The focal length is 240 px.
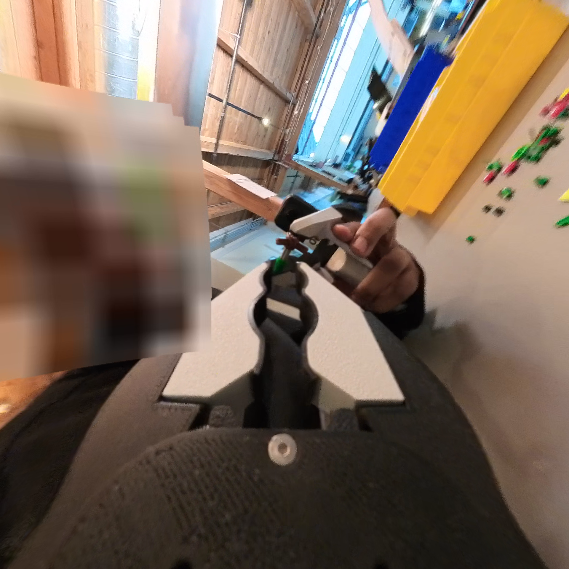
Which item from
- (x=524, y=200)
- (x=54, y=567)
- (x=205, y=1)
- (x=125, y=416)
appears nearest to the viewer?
(x=54, y=567)

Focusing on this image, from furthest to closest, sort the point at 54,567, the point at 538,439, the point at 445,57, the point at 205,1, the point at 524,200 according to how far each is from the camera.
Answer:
1. the point at 205,1
2. the point at 445,57
3. the point at 524,200
4. the point at 538,439
5. the point at 54,567

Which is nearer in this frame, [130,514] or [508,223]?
[130,514]

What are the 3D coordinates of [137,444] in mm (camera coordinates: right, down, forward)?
(-33, 36, 54)

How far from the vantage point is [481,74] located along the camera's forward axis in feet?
1.115

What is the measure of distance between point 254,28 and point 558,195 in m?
5.209

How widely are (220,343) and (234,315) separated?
1.5 centimetres

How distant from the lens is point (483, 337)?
179 mm

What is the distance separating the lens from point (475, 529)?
0.131ft

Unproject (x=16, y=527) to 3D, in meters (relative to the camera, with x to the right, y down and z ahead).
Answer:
(-0.184, 0.167, 0.164)

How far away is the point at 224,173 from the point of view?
2.117 m

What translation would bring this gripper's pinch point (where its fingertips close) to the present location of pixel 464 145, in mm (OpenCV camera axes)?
(287, -207, 227)

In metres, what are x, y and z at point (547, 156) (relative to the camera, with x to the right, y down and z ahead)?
(0.238, -0.116, 0.216)

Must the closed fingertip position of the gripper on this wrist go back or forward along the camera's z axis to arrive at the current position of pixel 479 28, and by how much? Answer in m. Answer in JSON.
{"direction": "forward", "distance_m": 0.168}

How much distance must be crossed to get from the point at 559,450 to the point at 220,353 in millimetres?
156

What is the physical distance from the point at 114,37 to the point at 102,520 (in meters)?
2.437

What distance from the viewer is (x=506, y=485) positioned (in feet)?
0.390

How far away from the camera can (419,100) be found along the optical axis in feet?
2.269

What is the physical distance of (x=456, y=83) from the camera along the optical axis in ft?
1.143

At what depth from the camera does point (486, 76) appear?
13.37 inches

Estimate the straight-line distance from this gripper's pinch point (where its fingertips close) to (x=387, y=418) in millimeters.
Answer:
108

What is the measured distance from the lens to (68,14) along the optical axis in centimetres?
179.0

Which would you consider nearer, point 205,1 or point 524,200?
point 524,200

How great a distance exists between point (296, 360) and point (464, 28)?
461.8cm

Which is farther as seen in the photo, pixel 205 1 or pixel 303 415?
pixel 205 1

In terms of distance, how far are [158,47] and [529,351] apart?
9.732 feet

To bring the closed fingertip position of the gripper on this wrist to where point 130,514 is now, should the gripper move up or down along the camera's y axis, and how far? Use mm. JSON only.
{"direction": "down", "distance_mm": 54}
